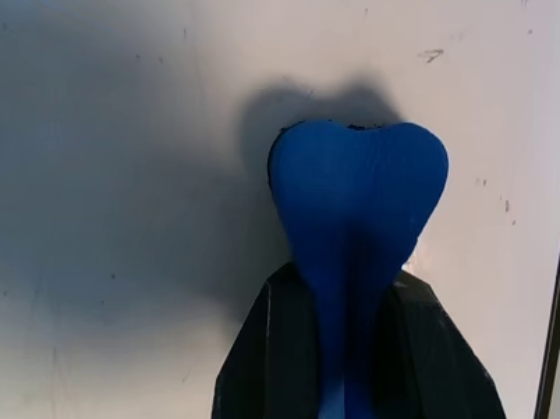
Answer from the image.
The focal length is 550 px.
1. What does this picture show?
A blue object with a rounded, two-lobed end is between dark gripper fingers above a pale, marked surface.
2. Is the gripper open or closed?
The gripper appears to be closed around the object between its fingers.
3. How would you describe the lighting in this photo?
Dim and uneven, with soft shadows
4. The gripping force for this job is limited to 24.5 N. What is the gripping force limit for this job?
24.5 N
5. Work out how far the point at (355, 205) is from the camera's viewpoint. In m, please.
Roughly 0.109 m
